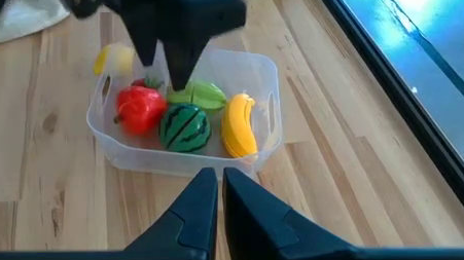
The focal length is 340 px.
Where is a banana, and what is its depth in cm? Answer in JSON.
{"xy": [239, 139], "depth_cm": 38.6}
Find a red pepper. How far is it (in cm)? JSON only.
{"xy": [140, 101], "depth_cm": 38.5}
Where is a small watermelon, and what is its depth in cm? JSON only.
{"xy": [183, 132], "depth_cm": 37.9}
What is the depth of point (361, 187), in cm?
39.9
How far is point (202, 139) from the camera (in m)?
0.39
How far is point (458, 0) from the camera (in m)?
2.70
